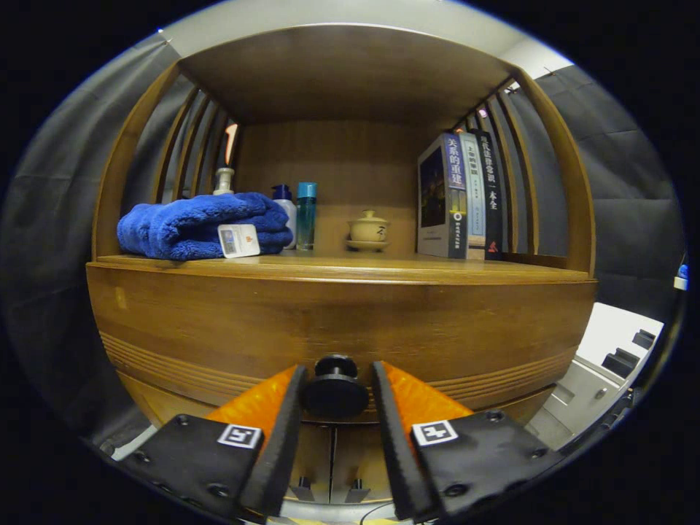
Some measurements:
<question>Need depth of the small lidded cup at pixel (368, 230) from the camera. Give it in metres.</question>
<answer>0.444 metres</answer>
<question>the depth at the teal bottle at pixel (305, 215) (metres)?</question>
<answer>0.450 metres</answer>
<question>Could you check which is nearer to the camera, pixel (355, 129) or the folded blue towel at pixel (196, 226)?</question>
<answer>the folded blue towel at pixel (196, 226)</answer>
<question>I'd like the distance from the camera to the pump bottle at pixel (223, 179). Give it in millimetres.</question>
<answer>421 millimetres</answer>
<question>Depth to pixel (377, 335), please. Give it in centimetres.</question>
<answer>16.0 centimetres</answer>
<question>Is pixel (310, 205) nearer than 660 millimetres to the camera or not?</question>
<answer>yes</answer>
